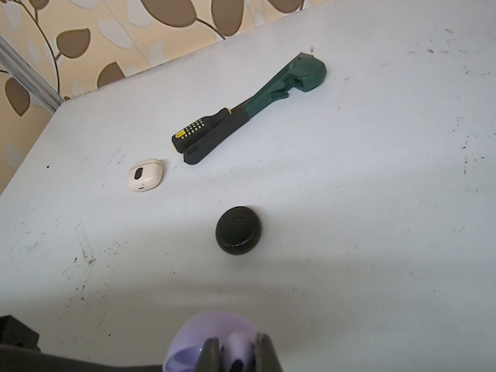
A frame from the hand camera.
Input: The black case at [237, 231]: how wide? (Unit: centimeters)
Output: approximately 4.9 centimeters
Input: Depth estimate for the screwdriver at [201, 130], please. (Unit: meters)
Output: approximately 0.382 meters
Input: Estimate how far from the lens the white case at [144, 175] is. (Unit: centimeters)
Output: approximately 37.5 centimeters
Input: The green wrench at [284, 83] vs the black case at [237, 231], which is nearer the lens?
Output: the black case
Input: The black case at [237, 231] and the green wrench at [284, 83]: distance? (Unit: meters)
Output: approximately 0.214 meters
